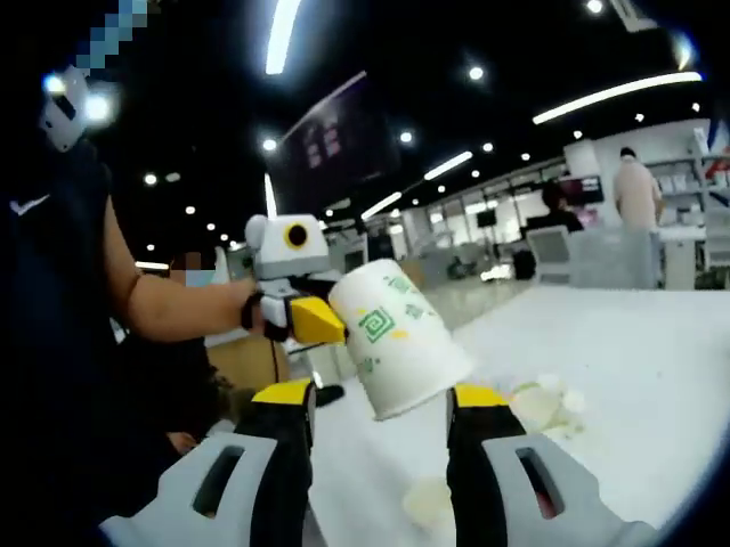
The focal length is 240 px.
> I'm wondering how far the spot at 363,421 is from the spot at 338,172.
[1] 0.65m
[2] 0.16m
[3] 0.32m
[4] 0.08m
1
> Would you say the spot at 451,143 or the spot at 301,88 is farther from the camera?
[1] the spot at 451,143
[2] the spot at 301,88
1
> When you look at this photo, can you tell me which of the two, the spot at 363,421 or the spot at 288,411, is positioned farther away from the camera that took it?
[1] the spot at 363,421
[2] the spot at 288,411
1
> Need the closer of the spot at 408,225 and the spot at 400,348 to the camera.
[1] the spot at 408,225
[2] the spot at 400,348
2
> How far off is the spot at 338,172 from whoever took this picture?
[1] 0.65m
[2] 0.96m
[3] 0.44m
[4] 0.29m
1
